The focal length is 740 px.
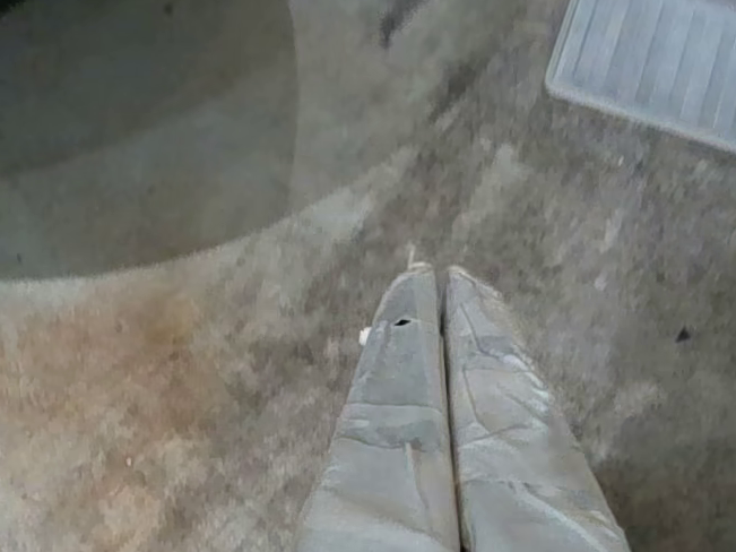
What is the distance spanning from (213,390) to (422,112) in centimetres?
34.2

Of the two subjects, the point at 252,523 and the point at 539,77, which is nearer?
the point at 252,523

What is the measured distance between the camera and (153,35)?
778 mm

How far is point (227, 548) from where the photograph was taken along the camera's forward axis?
2.040ft

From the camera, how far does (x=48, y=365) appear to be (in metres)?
0.673

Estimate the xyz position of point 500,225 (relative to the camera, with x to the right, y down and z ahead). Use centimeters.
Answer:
(12.7, -4.7, 70.7)

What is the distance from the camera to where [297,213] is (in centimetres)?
71.4

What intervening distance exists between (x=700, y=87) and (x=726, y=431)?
13.55 inches

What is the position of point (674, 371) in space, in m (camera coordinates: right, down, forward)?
(0.280, 0.088, 0.662)

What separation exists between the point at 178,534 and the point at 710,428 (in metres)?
0.484

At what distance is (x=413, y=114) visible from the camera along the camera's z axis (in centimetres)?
74.4

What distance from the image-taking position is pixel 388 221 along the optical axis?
710 mm

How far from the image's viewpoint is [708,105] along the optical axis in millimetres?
741

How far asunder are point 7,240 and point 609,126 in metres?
0.602

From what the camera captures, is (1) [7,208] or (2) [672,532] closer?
(2) [672,532]

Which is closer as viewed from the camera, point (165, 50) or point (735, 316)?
point (735, 316)

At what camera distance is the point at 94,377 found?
669mm

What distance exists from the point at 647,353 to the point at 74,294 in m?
0.539

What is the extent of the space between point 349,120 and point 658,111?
1.010ft

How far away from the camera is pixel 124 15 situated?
78.6 centimetres

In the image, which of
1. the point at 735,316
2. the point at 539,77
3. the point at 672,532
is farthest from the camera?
the point at 539,77

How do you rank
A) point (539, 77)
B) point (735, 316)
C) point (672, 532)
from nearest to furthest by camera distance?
point (672, 532) → point (735, 316) → point (539, 77)

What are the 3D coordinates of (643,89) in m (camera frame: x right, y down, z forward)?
(0.277, -0.186, 0.747)
